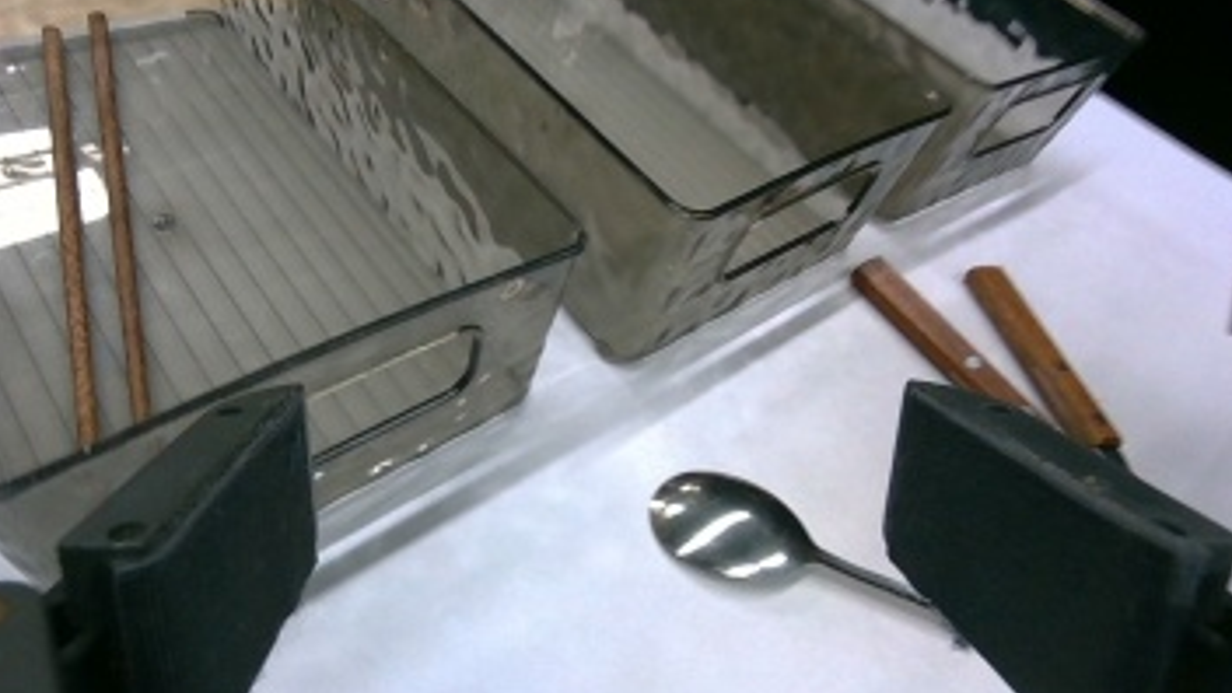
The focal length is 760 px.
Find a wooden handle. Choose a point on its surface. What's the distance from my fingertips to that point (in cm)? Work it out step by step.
Where the fingertips would meet: at (606, 422), depth ≈ 11.4 cm
Wooden handle: at (1058, 393), depth ≈ 30.6 cm
Forward = object depth - fingertip depth = 30.6 - 11.4 = 19.2 cm
Right of the fingertips ≈ 20.0 cm
Down from the fingertips ≈ 0.1 cm
Total distance = sqrt(forward^2 + right^2 + down^2) = sqrt(19.2^2 + 20.0^2 + 0.1^2) = 27.7 cm
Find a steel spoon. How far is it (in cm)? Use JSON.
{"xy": [726, 526], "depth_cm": 24.6}
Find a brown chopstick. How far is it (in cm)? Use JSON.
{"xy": [113, 145], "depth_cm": 28.8}
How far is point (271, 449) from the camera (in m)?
0.086
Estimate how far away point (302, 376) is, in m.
0.167
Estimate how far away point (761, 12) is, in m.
0.355
